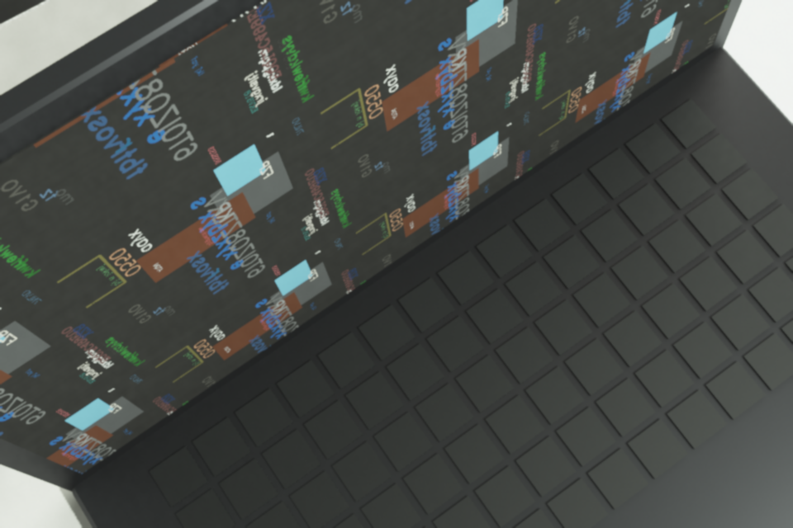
Q1. Would the laptop @ x=401, y=268 be more than 200 mm from the camera in this shot?
A1. yes

Q2. Calculate the distance from the spot at pixel x=717, y=148 to the spot at pixel x=771, y=376.
A2. 95 mm

Q3. Checking: how far is the spot at pixel x=717, y=148 from my camera right now?
A3. 395 mm

Q4. How much distance separates the camera from the spot at pixel x=771, y=376?
A4. 368 mm

Q5. So how far away from us is the spot at pixel x=124, y=450 in this picture?
A5. 363 mm

